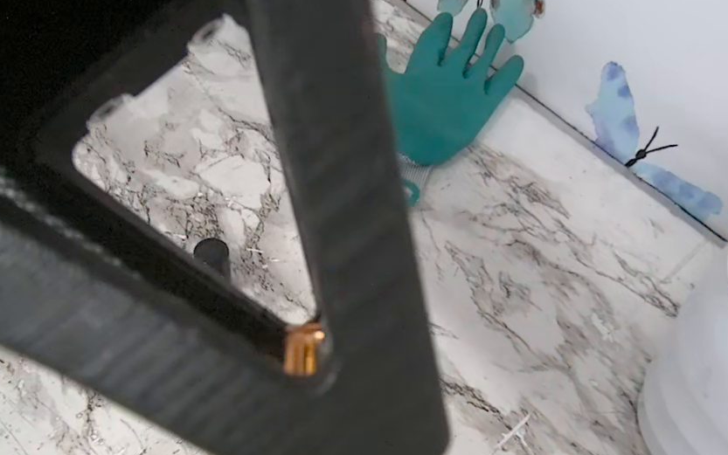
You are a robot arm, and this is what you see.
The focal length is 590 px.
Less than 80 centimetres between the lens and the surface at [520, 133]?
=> Yep.
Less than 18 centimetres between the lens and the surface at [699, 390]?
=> Nope.
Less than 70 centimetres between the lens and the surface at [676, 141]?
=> Yep.
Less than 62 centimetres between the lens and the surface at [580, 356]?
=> Yep.
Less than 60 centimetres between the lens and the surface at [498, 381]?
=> Yep.
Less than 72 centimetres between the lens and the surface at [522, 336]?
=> Yep.
